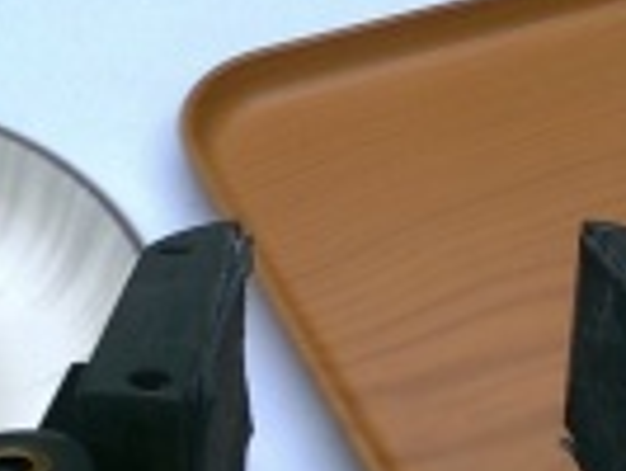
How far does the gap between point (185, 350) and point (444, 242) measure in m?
0.17

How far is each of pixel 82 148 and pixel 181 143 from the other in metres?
0.03

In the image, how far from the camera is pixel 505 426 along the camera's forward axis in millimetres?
213

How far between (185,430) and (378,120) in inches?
8.45

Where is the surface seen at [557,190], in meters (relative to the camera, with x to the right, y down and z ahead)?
(0.064, -0.011, 0.267)

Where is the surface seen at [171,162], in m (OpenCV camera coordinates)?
(-0.038, -0.019, 0.280)

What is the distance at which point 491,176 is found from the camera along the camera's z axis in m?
0.27

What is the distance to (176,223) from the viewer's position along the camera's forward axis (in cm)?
26.3

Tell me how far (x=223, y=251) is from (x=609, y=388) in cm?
4.0

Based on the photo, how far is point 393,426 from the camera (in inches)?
8.36

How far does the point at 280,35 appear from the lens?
1.056ft

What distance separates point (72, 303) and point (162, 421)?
155 mm

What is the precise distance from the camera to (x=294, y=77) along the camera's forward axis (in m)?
0.29

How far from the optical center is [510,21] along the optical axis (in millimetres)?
319

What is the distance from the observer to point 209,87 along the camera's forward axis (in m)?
0.28

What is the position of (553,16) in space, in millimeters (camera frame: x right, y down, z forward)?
(76, -68, 324)

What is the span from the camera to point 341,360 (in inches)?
8.85
